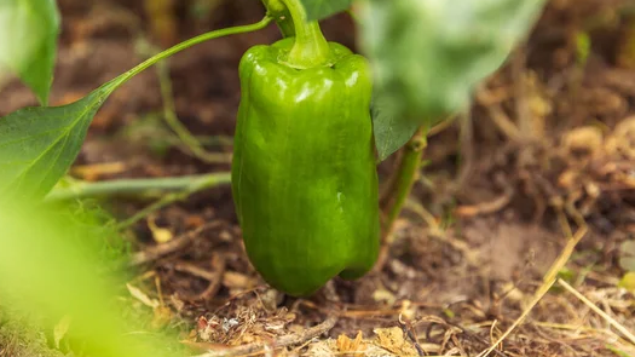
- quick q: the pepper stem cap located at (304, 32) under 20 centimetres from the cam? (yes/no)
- no
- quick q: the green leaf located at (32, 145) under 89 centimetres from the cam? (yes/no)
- yes
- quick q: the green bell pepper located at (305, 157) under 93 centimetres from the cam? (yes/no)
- yes
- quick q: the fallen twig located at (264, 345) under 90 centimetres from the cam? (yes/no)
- yes
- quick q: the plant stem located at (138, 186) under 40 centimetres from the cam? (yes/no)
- no
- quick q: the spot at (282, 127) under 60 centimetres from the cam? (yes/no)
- yes
